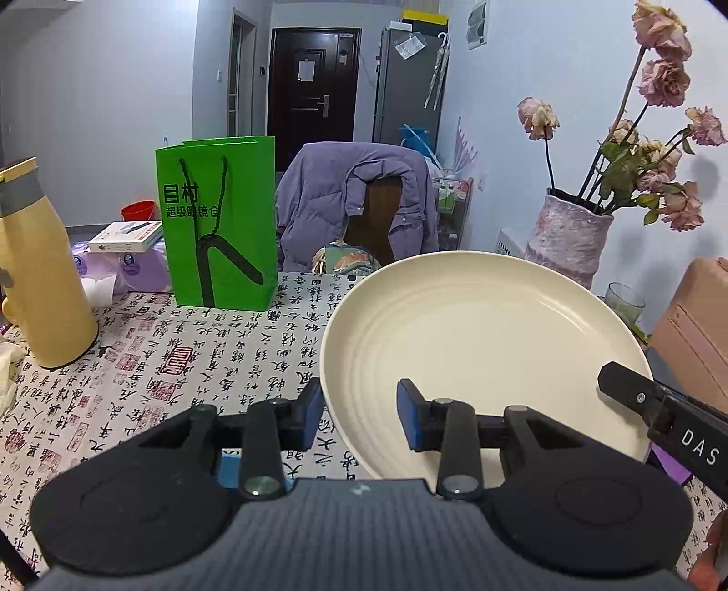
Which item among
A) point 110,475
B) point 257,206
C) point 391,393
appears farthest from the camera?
point 257,206

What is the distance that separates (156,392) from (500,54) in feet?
6.744

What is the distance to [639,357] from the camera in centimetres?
15.8

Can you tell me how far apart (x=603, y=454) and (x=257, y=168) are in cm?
50.1

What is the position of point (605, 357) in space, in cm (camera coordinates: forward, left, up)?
(18.2, -16.2, -3.6)

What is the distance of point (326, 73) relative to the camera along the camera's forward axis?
3870 millimetres

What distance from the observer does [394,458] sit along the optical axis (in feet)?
0.466

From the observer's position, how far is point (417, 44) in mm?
2284

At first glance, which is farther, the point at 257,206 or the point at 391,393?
the point at 257,206

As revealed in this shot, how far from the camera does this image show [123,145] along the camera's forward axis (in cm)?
218.8

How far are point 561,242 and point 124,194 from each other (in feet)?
10.785

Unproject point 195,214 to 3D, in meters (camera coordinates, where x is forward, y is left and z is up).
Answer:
(0.470, 0.257, 0.136)

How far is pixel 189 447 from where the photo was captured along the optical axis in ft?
0.227

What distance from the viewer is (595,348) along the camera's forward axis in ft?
0.621

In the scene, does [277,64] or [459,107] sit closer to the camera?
[459,107]

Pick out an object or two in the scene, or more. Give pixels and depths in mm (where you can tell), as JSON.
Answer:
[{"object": "purple jacket", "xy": [355, 200], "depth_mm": 1147}, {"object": "green paper bag", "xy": [218, 223], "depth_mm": 458}, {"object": "cream ribbed plate", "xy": [478, 345], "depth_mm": 207}, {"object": "yellow thermos", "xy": [41, 282]}]

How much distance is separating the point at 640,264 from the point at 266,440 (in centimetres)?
92.4

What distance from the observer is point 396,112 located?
2.660m
